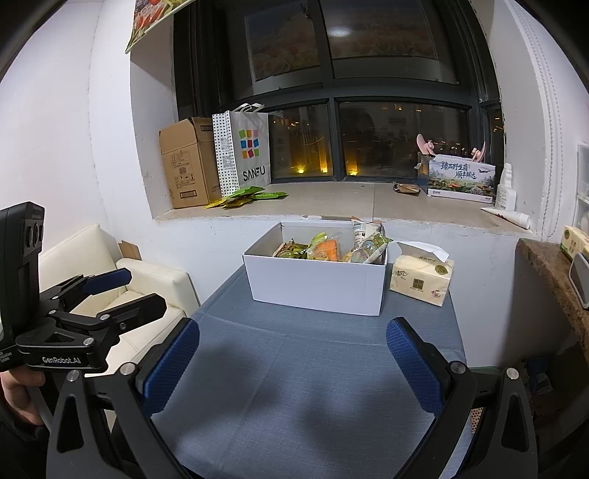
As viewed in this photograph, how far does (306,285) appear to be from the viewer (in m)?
0.440

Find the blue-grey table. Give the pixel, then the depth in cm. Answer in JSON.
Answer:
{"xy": [313, 369], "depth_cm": 33.2}

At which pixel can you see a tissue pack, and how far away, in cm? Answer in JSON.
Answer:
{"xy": [422, 278], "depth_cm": 40.9}

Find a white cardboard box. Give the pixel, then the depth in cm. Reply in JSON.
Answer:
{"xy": [317, 284], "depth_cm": 42.9}

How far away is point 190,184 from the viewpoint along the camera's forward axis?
888 mm

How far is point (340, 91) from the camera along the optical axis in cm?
82.4

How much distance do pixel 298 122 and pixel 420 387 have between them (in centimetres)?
118.4

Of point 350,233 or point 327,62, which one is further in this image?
point 327,62

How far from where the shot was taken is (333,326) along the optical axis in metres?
0.413

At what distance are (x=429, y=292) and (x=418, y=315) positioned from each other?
56 mm

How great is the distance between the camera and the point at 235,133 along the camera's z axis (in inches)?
33.63

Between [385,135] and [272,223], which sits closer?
[272,223]

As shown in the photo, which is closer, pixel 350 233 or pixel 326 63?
pixel 350 233

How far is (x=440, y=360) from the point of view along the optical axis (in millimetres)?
71

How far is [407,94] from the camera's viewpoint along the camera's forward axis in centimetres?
71.8

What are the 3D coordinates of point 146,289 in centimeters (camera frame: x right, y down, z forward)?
(-75.9, 18.3, 101.1)

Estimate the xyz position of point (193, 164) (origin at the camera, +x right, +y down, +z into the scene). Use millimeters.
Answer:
(-409, -380, 836)

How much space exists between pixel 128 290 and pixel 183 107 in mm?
1112

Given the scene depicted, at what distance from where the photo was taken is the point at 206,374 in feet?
1.090

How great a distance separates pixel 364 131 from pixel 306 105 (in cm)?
31.6
